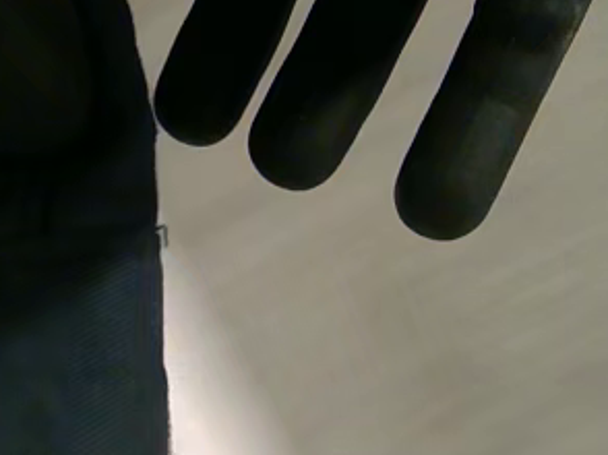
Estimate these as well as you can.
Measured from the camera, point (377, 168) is 23.7 in away.
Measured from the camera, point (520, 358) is 23.6 in away.
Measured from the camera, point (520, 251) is 23.3 in away.
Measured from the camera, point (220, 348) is 25.1 in away.
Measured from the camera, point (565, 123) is 22.7 in away.
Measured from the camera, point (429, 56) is 23.1 in away.
